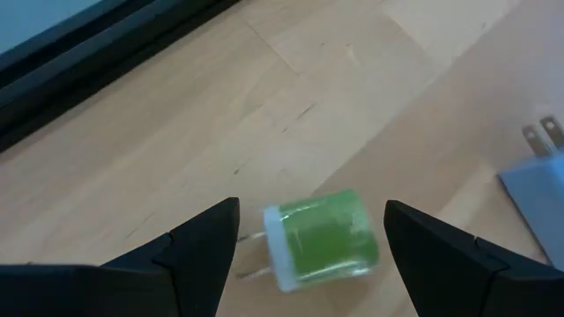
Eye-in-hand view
How far away from the viewer does pixel (405, 35) sit?
A: 6.3 centimetres
B: 15.4 centimetres
C: 9.8 centimetres
B
i need the depth for pixel (54, 48)
A: 11.1 centimetres
B: 5.0 centimetres
C: 7.5 centimetres
A
Calculate the distance from pixel (291, 200) to pixel (34, 304).
A: 4.5 centimetres
B: 9.5 centimetres
B
Which is closer to the camera if you compare pixel (21, 81) and pixel (34, 304)?
A: pixel (21, 81)
B: pixel (34, 304)
B
I'm checking: pixel (242, 205) further than 5 centimetres from the camera?
A: No
B: Yes
B
How far away does pixel (291, 200) sit from the point where this was shot?
A: 6.7 centimetres
B: 12.5 centimetres
C: 23.1 centimetres
B
Please report the distance between the lens and pixel (226, 23).
A: 14.2 centimetres
B: 6.8 centimetres
A
